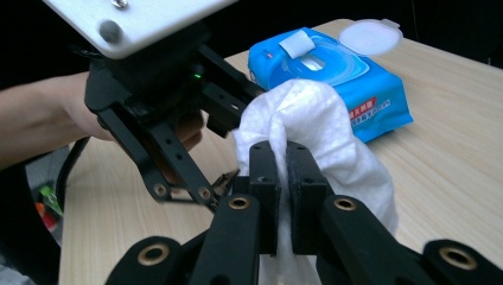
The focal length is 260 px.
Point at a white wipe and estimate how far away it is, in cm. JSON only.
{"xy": [298, 44], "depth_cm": 36.3}
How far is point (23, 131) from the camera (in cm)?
20.9
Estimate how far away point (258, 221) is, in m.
0.06
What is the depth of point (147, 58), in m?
0.12
